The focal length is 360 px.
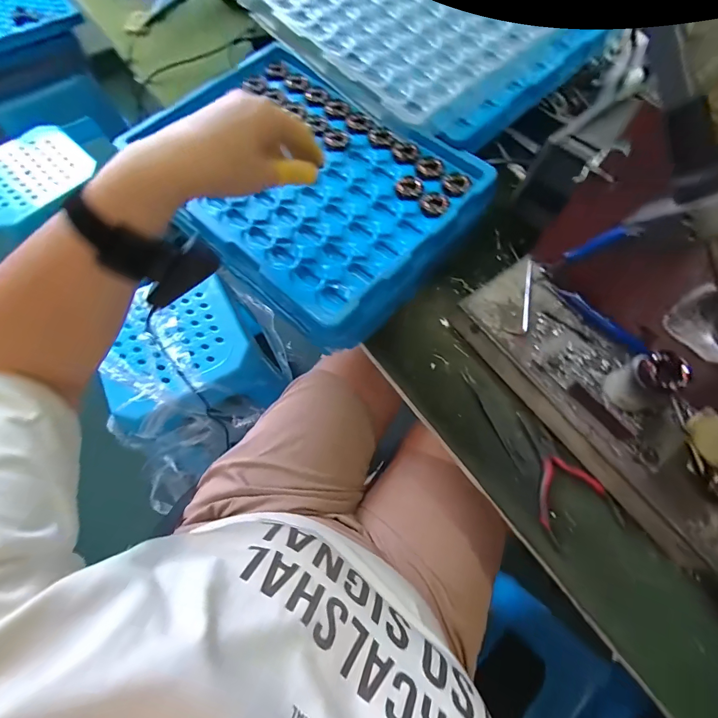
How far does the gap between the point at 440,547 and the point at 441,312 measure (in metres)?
0.286

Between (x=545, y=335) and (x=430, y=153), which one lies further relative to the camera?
(x=430, y=153)

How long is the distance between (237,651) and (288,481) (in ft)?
0.925

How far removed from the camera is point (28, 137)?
0.943 meters

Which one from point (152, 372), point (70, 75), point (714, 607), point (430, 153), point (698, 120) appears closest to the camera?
point (698, 120)

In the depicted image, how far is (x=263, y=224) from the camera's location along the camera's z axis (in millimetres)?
403

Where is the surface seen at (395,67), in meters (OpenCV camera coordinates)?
(0.045, -0.359, 0.446)

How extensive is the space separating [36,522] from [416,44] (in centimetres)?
59.8

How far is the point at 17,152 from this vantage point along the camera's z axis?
0.946 meters

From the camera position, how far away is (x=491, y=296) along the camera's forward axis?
14.63 inches

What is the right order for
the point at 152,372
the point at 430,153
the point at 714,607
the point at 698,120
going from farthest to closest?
1. the point at 152,372
2. the point at 430,153
3. the point at 714,607
4. the point at 698,120

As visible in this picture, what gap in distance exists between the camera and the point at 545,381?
334 mm

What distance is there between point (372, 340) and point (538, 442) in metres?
0.199

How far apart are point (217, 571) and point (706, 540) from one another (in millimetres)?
365

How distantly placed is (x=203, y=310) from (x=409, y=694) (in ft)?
2.367

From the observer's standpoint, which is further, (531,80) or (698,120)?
(531,80)

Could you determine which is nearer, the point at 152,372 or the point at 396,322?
the point at 396,322

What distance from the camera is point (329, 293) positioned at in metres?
0.367

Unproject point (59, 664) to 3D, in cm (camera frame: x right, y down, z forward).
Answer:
(-11.8, 12.0, 14.3)

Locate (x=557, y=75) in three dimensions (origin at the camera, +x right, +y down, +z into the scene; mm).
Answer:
(234, -334, 428)

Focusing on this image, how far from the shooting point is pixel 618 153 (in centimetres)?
28.7

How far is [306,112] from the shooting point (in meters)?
0.455

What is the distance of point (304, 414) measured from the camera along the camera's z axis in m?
0.497
